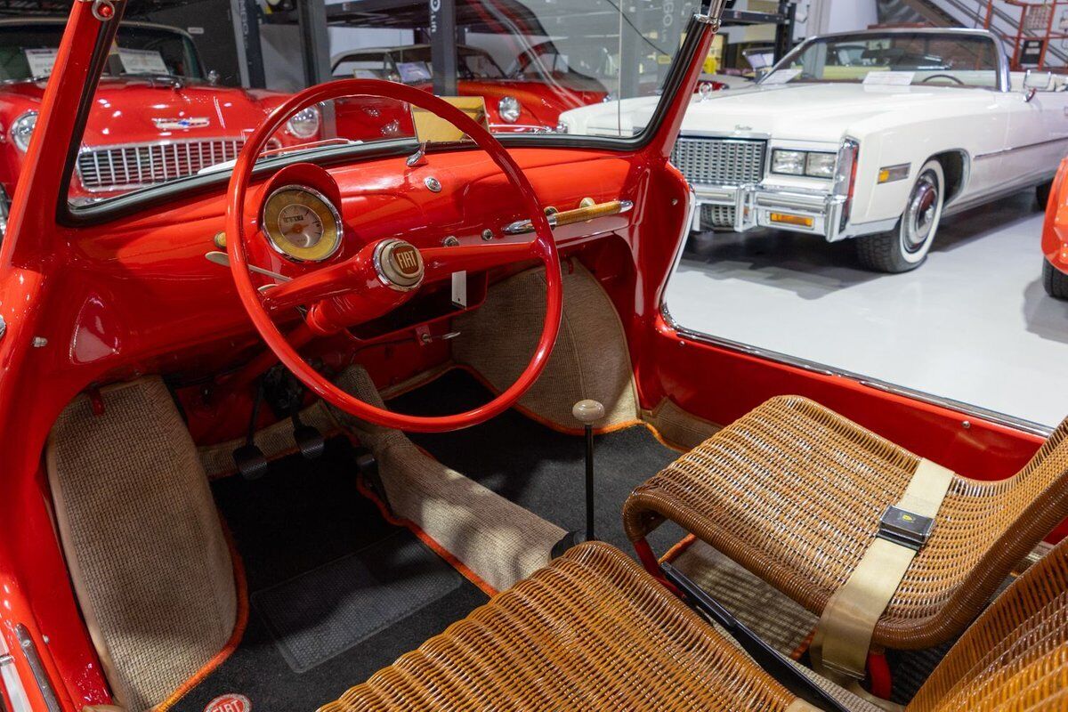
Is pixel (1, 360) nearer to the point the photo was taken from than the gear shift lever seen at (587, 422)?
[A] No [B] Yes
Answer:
[B] Yes
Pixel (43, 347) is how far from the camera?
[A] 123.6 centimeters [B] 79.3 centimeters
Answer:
[A] 123.6 centimeters
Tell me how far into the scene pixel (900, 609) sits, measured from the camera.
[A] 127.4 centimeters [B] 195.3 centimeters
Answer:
[A] 127.4 centimeters
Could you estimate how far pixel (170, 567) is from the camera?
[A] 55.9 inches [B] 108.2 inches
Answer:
[A] 55.9 inches
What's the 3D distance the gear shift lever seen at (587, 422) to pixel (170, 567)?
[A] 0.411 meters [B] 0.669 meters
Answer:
[B] 0.669 meters
